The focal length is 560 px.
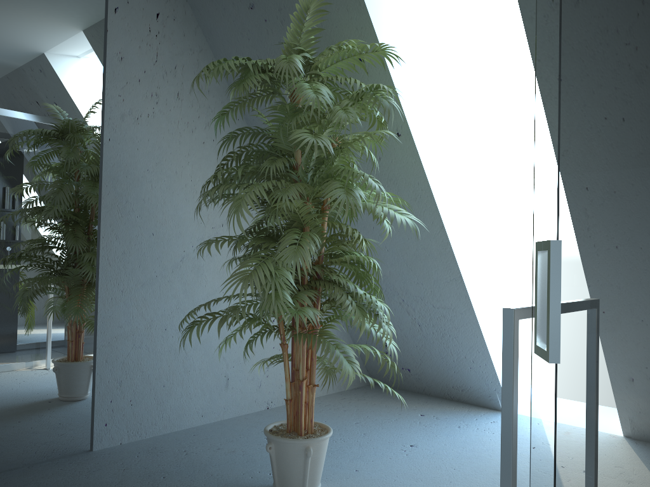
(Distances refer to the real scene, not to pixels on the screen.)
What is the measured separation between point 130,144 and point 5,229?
0.73m

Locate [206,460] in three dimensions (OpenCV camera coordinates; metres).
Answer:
(-0.56, 1.03, 2.67)

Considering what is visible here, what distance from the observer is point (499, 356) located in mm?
3525

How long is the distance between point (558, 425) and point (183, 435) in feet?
8.76

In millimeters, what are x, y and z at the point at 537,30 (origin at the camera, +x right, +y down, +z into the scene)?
(277, -278, 732)

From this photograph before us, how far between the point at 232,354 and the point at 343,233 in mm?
1290

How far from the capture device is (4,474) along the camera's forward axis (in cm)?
244

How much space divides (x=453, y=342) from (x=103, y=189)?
2.25 m

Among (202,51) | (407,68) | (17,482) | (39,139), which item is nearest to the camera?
(17,482)

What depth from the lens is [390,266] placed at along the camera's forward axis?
3486mm

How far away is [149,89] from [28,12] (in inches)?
25.3

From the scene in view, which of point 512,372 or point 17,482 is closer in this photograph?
point 512,372

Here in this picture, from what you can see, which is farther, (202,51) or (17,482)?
(202,51)

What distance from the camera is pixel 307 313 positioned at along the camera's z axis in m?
2.01

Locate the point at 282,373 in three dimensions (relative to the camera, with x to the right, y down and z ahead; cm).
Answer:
(-28, 85, 369)

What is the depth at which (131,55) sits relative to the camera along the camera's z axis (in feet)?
9.54

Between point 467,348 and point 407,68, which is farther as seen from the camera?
point 467,348

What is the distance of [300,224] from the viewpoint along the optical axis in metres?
2.26

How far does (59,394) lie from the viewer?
2.65 meters

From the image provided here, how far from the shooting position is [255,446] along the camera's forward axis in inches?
114

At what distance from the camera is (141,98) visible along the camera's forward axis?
2.94 meters

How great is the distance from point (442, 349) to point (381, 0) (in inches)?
85.1

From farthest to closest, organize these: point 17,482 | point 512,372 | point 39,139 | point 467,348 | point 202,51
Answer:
point 467,348
point 202,51
point 39,139
point 17,482
point 512,372
